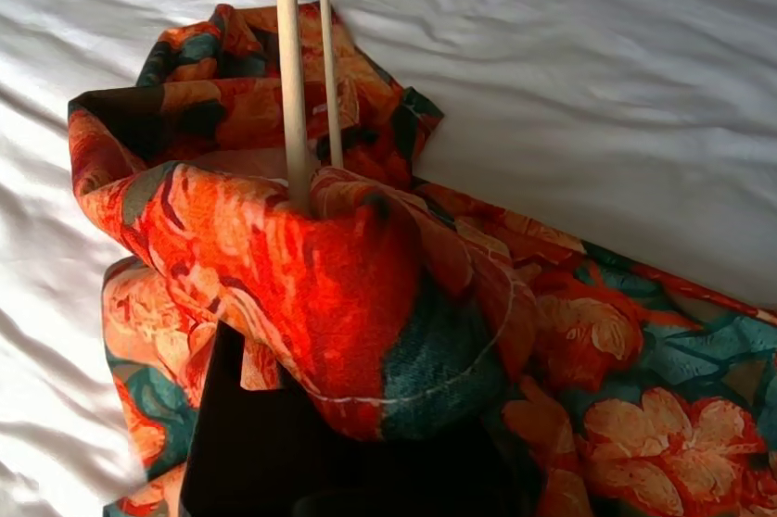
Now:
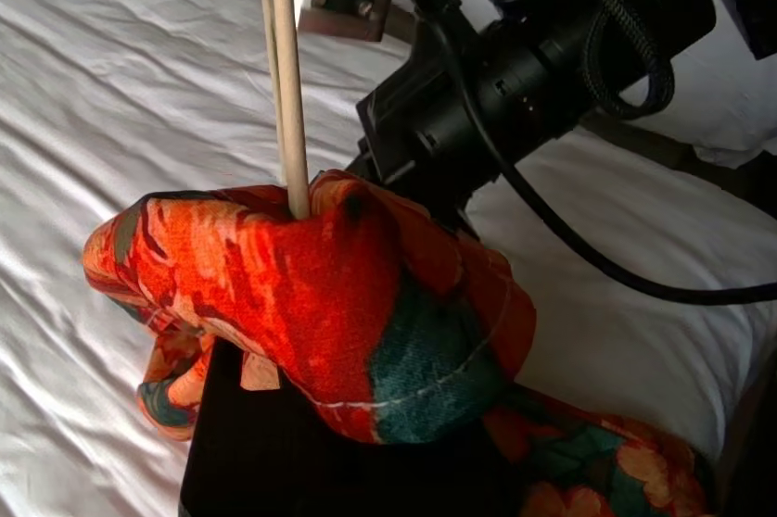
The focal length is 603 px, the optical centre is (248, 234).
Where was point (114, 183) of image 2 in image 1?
[9, 74]
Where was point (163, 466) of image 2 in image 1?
[116, 462]
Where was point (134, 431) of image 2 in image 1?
[72, 414]
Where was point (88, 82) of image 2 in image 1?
out of view
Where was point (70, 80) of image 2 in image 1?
out of view
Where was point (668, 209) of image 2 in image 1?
[762, 29]
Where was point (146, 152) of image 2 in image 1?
[50, 28]
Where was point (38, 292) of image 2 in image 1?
out of view
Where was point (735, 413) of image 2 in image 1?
out of view
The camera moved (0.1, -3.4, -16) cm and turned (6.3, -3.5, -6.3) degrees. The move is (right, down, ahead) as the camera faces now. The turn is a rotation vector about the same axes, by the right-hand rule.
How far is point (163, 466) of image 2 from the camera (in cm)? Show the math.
Same point in image 1: (116, 462)
Lens distortion: small
Without the rotation = (116, 462) rotated by (-6.3, 3.5, 6.3) degrees = (120, 523)
Shift in y = 523 − 466 = 57 px
Pixels from centre = 523 − 234 = 289 px
Depth = (focal length × move down − pixels from centre × move ahead) ÷ shift = (603 × (-3.4) − 289 × (-16)) ÷ 57 = (-2050.2 − (-4624)) ÷ 57 = 2573.8 ÷ 57 = 45.2 cm
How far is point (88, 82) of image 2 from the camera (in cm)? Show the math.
Same point in image 1: out of view, so can't triangulate
Estimated depth ≈ 73.1 cm
